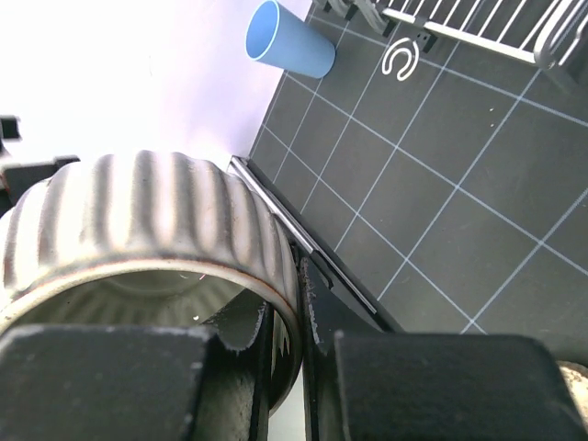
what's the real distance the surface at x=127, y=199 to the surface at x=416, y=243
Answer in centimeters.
~40.5 centimeters

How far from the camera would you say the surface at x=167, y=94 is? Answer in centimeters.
Roughly 65.8 centimeters from the viewpoint.

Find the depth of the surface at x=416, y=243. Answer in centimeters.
44.7 centimeters, roughly.

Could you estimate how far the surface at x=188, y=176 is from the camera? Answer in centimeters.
Maybe 10.3 centimeters.

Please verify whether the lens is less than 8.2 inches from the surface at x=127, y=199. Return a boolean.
True

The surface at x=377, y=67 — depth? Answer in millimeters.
The depth is 515 millimeters.

